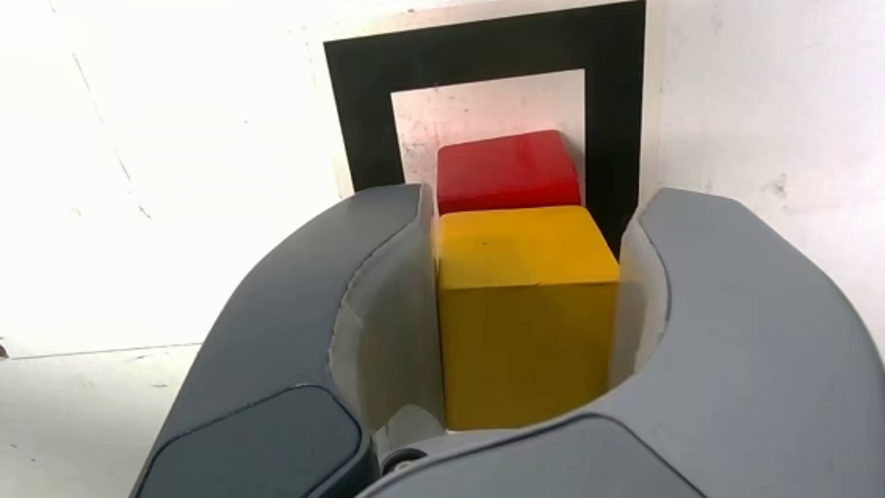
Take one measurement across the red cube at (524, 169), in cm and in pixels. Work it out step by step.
True size ≈ 4.0 cm
Opposite edges: (437, 175), (576, 167)
Size in pixels = √((576 - 437)² + (175 - 167)²) = 139 px
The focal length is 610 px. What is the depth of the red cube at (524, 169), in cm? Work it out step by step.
Depth = focal length × true size / size in pixels = 610 × 4.0 / 139 = 17.6 cm
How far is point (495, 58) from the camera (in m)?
0.189
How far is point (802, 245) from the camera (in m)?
0.220
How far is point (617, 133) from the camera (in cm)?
20.0
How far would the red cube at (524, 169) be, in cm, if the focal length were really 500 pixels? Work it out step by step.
Depth = focal length × true size / size in pixels = 500 × 4.0 / 139 = 14.4 cm
